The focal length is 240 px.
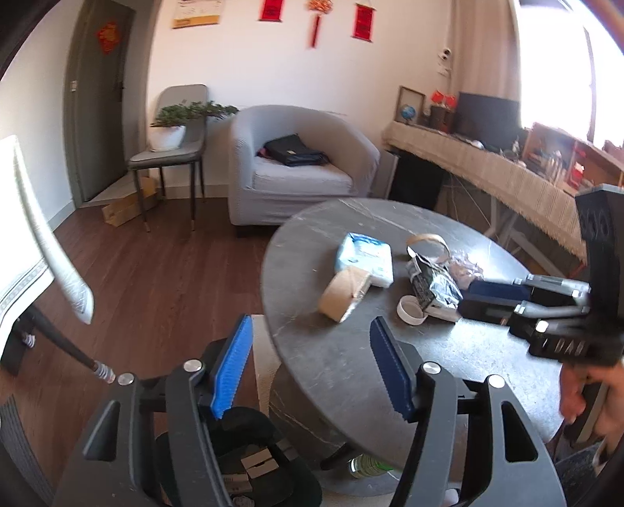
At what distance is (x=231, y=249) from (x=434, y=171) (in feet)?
4.78

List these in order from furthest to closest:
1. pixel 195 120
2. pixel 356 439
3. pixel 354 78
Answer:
pixel 354 78
pixel 195 120
pixel 356 439

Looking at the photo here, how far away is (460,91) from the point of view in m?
1.22

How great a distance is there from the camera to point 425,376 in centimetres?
7.0

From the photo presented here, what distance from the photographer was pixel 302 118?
4.342 feet

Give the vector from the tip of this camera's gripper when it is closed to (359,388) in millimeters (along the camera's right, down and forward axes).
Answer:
(35, 57, 19)

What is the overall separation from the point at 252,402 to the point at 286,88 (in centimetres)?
165.3

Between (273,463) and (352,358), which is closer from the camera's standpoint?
(352,358)

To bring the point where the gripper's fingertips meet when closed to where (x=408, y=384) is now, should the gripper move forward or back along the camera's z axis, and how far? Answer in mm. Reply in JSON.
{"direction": "back", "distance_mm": 61}

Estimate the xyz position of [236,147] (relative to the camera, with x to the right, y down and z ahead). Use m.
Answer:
(-0.301, -0.448, 0.867)

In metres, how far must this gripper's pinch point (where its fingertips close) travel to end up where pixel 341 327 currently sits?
0.07

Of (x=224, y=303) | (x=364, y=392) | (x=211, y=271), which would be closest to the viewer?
(x=364, y=392)

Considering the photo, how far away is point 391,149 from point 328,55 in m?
0.82

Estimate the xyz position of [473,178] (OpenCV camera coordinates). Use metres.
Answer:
(0.772, -0.381, 0.901)

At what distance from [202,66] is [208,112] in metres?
0.40

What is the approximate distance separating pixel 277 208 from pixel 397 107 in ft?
4.08

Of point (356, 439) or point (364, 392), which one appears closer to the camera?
point (356, 439)

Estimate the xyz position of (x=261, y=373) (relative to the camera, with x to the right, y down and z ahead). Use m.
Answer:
(-0.147, 0.344, 0.653)

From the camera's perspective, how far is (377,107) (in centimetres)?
144.0

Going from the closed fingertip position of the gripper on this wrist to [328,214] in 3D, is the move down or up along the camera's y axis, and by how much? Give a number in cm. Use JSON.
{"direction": "up", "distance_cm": 10.2}

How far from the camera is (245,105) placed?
4.188ft

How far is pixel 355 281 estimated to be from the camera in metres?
0.19

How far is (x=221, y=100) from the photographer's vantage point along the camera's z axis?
1215mm

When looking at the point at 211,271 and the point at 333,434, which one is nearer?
the point at 333,434

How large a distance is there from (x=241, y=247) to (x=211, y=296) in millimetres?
345

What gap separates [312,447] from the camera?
0.39 m

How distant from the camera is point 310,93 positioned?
1.32 metres
